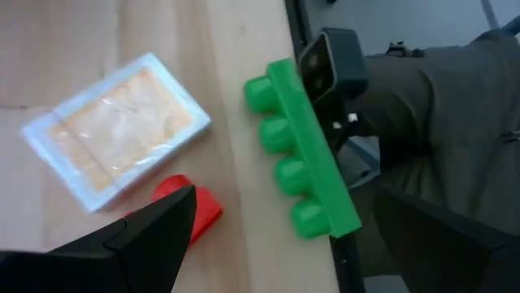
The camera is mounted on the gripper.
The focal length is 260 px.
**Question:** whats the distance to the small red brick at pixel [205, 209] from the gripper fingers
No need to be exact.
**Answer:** 7 centimetres

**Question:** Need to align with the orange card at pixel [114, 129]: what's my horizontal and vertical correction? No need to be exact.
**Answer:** Left: 11 centimetres / up: 1 centimetre

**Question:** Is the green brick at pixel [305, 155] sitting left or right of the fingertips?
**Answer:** Right

